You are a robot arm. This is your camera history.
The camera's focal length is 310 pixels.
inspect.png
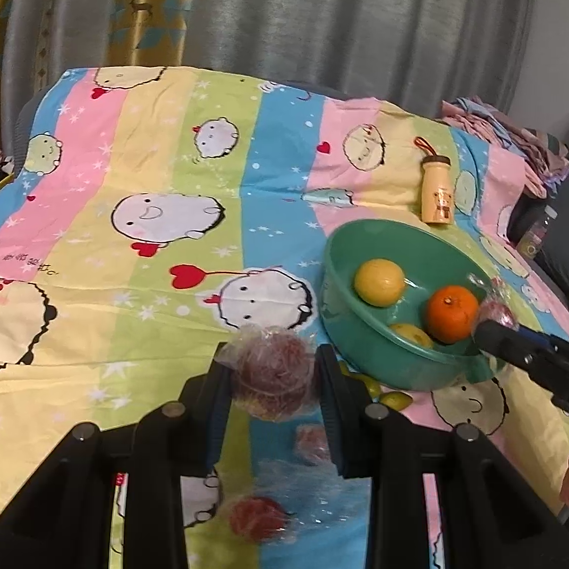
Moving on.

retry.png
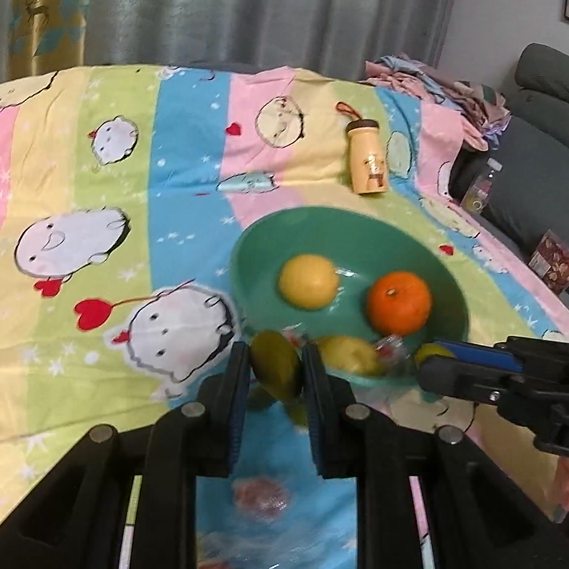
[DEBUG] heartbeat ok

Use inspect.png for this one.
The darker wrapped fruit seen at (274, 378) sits 9.6 cm from the camera.
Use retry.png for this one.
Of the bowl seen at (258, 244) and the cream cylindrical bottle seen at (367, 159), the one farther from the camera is the cream cylindrical bottle.
